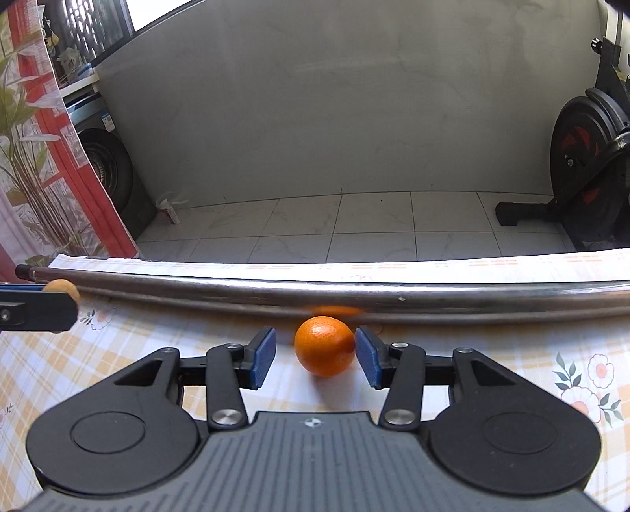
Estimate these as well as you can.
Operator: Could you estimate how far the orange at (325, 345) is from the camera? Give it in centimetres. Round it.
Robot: ~15 centimetres
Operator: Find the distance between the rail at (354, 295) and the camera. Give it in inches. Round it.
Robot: ~8 inches
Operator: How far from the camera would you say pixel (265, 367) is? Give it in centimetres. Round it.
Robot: ~11 centimetres
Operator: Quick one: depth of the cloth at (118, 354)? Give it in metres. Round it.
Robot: ~0.22 metres
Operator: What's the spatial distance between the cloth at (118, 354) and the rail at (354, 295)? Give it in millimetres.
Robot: ~219 millimetres
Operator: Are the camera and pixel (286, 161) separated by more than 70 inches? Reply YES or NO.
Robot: NO
